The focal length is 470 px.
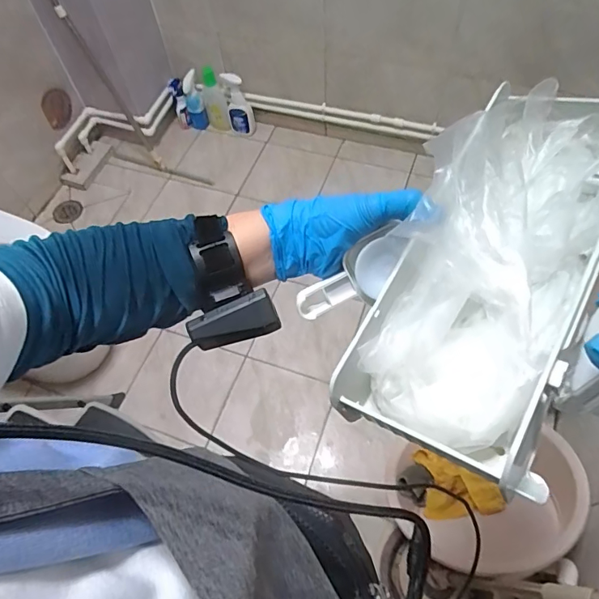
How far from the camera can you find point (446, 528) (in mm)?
1015

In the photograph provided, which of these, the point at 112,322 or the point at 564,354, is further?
the point at 112,322

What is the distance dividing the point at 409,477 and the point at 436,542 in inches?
5.41

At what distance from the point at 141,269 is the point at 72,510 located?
0.201 meters

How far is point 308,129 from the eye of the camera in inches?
84.04

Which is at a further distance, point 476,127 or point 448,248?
point 476,127

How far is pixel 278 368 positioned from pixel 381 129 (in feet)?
3.711

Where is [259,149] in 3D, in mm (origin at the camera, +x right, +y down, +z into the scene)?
(-188, -709, 2214)

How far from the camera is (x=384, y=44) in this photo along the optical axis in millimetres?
1752

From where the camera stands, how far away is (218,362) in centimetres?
153.7

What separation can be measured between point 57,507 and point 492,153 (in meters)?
0.361

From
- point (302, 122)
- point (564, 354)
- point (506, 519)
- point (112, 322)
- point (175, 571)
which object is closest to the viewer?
point (175, 571)

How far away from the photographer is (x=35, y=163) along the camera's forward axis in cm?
184.3

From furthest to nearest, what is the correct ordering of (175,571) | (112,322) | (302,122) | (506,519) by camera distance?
1. (302,122)
2. (506,519)
3. (112,322)
4. (175,571)

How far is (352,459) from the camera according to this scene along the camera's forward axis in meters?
1.367

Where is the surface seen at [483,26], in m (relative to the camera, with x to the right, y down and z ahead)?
(0.599, -0.889, 1.521)

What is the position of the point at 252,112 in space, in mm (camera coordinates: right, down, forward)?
(-214, -863, 2167)

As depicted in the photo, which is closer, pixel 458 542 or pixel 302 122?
pixel 458 542

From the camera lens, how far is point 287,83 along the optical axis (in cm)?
203.4

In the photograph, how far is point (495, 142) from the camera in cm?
37.8

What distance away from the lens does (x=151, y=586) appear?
22.3 cm

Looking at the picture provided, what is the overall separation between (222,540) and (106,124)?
2.311 meters

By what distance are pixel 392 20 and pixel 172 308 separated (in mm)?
1703
